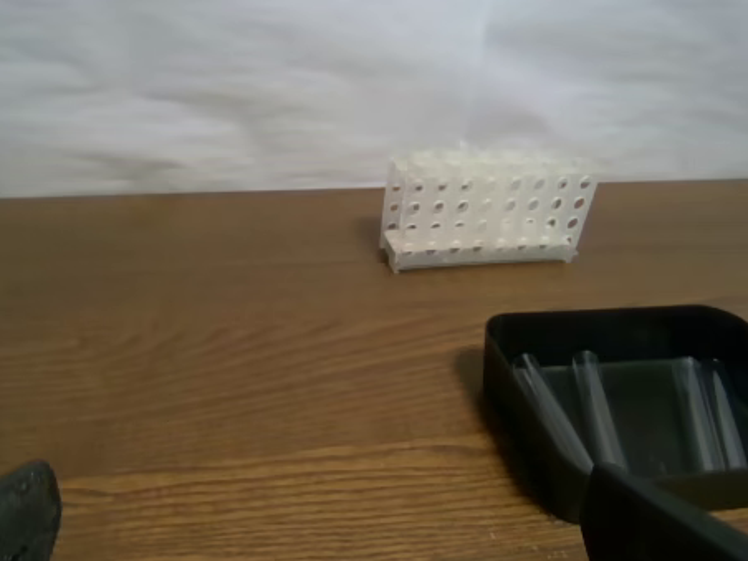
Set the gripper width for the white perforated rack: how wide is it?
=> Approximately 9.7 cm.
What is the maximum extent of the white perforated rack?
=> Approximately 18.5 cm.
